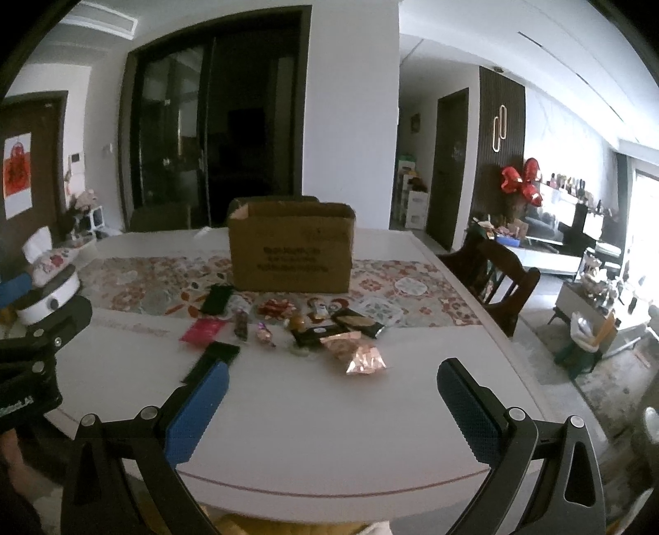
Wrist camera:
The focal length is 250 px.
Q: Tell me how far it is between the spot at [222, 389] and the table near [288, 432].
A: approximately 0.177 m
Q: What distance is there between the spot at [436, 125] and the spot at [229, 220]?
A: approximately 3.645 m
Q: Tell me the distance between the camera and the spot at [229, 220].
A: approximately 0.414 m
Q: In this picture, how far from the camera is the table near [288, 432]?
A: approximately 0.232 m
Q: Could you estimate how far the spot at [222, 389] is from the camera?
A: approximately 0.095 m
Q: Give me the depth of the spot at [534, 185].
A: approximately 2.070 m
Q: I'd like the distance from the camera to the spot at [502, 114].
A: approximately 1.740 m
